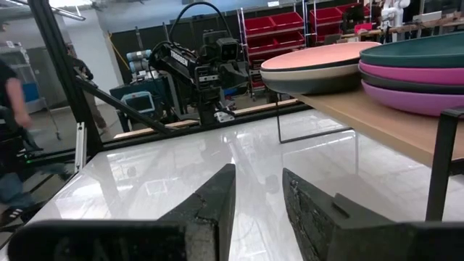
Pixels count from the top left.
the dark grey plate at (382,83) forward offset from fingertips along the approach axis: 12.7 cm.
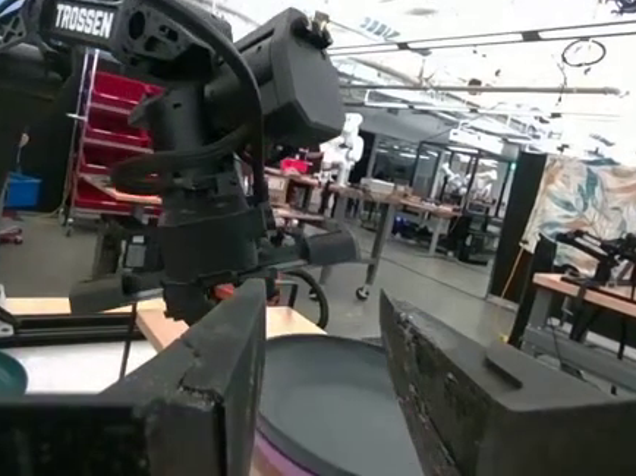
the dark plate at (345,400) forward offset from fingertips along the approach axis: 17.8 cm.
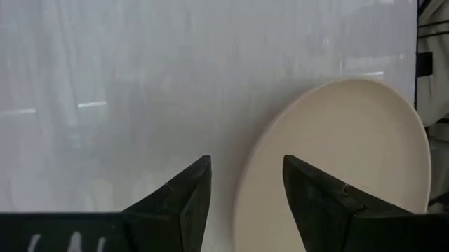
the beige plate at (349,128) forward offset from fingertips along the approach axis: 11.3 cm.
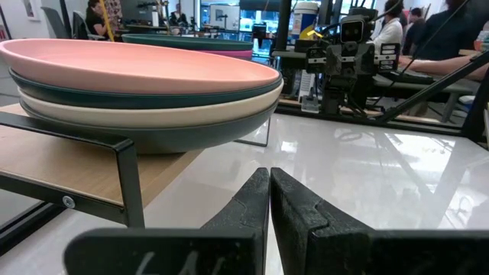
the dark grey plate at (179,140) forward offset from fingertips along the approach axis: 3.2 cm.
